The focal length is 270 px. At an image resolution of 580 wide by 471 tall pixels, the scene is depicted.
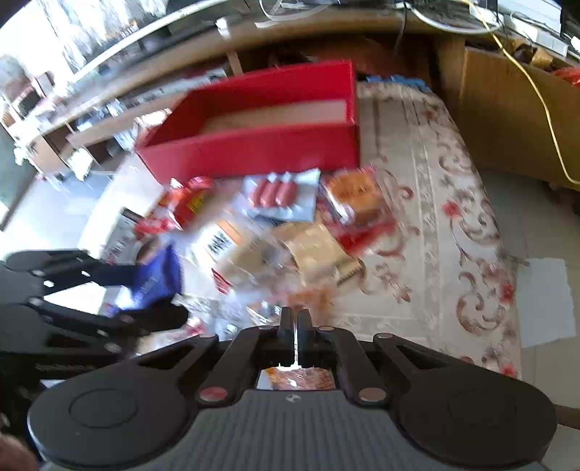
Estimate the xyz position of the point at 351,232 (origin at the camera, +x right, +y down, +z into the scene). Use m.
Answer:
(0.055, -0.018, 0.245)

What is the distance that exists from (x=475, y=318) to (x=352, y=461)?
0.212 meters

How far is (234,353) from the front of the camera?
0.079 metres

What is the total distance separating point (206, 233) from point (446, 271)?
0.221 meters

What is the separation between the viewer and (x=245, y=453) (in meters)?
0.038

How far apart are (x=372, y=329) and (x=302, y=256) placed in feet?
0.291

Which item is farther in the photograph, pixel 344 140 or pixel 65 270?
pixel 344 140

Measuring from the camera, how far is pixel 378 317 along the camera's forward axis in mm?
211

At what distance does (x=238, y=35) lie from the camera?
35.4 cm

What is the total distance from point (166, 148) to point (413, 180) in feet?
0.963

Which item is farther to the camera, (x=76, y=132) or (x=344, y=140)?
(x=76, y=132)

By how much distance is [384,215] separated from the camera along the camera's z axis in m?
0.241

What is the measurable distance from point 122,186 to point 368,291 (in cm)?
42.7

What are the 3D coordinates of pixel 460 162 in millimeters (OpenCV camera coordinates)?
(201, -106, 265)

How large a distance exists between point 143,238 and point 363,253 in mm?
262

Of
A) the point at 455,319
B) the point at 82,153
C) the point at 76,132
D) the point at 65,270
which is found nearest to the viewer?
the point at 65,270

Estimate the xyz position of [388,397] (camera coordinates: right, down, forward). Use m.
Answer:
(0.022, 0.034, 0.053)

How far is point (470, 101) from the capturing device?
0.326 metres

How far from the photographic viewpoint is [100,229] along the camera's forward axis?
1.146ft

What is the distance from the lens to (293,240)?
0.838 feet

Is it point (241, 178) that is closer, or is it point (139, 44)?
point (241, 178)

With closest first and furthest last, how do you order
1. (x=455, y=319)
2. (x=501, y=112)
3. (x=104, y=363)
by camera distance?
(x=104, y=363), (x=455, y=319), (x=501, y=112)

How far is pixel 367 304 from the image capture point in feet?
0.718
